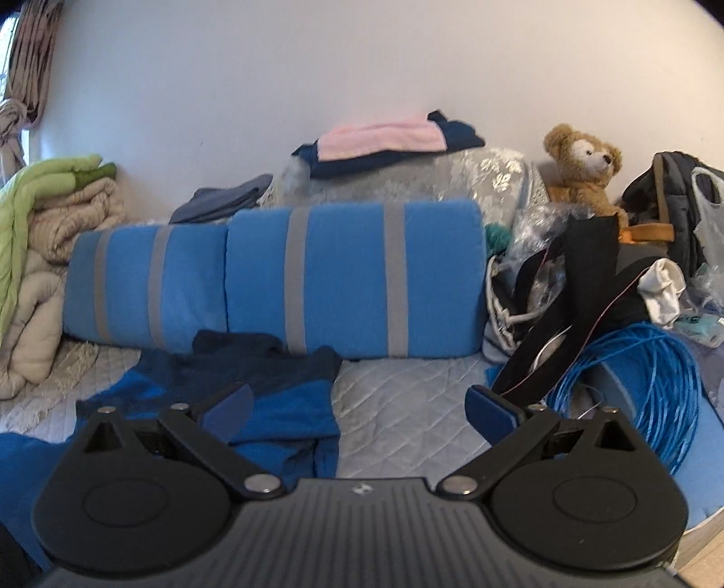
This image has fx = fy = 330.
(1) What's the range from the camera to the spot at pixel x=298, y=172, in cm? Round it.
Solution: 80 cm
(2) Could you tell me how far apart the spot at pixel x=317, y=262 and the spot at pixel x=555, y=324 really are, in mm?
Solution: 492 mm
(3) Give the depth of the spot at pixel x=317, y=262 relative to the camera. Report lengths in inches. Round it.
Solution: 28 in
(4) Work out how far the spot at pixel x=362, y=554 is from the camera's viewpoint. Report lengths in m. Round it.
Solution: 0.04 m
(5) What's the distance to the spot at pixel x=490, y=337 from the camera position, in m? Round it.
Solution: 0.67 m
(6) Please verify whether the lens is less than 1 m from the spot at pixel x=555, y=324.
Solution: Yes
